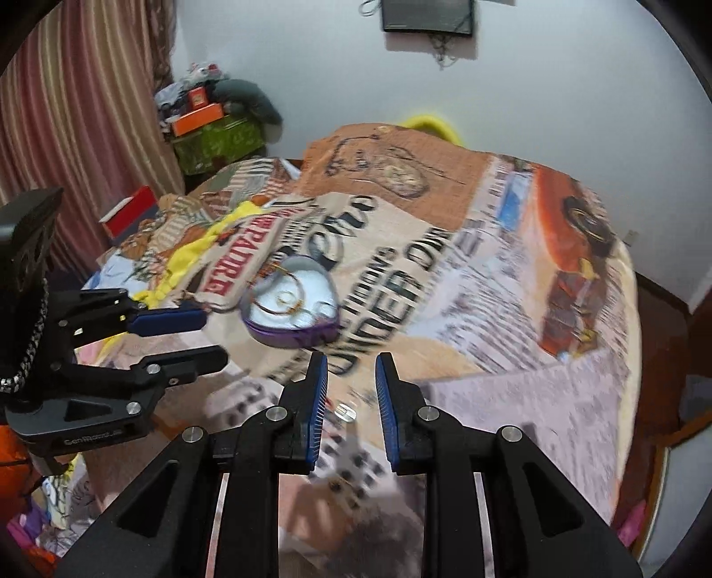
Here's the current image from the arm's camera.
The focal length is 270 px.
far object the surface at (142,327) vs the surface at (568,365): the surface at (568,365)
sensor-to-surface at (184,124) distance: 106 cm
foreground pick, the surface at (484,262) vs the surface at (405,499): the surface at (405,499)
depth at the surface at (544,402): 21 cm
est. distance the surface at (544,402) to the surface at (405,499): 17 cm
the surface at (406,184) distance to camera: 50 cm
